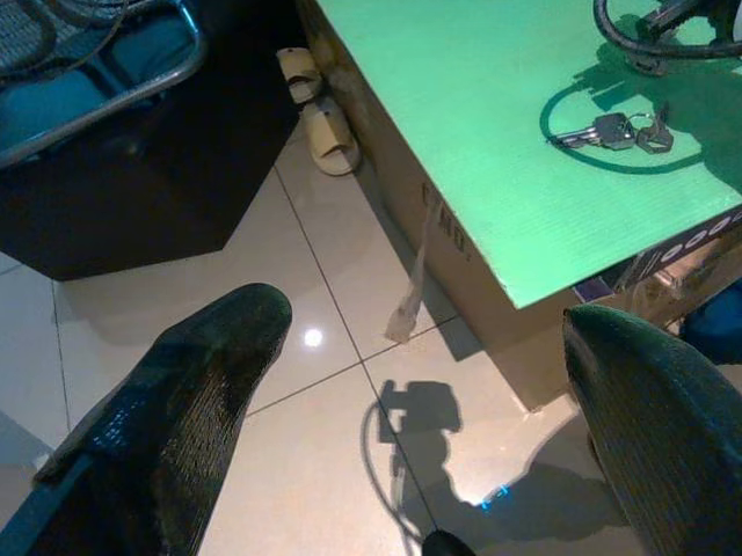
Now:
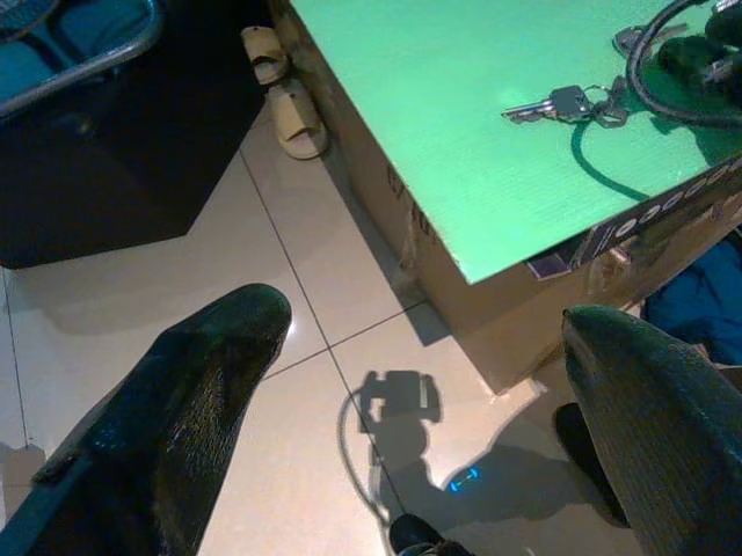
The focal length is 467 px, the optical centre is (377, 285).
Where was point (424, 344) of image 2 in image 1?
[457, 359]
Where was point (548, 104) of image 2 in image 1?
[592, 131]
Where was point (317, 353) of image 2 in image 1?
[350, 367]
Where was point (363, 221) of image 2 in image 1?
[395, 236]
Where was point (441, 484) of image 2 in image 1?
[473, 502]
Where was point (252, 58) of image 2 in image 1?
[287, 78]
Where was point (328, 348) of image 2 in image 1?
[361, 361]
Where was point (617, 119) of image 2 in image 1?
[662, 145]
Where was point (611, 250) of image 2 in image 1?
[656, 274]
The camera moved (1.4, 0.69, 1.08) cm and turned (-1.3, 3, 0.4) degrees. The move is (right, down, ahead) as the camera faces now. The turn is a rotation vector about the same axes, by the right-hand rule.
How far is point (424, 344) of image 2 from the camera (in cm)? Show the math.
Same point in image 1: (457, 359)
Lens distortion: small
Without the rotation = (457, 359) rotated by (1.3, -3, -0.4) degrees = (432, 347)
Shift in x = 432 - 424 = 8 px, too small to triangulate
Depth by eye: about 81.4 cm
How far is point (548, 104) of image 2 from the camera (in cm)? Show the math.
Same point in image 1: (592, 131)
Lens distortion: small
Without the rotation = (592, 131) rotated by (1.3, -3, -0.4) degrees = (563, 121)
Shift in y = 121 - 104 = 17 px
Pixels from centre = 121 - 285 = -164 px
Depth = (focal length * move down - pixels from centre * move ahead) / shift = (467 * 0.69 - (-164) * 1.08) / 17 = (322.23 - (-177.12)) / 17 = 499.35 / 17 = 29.4 cm
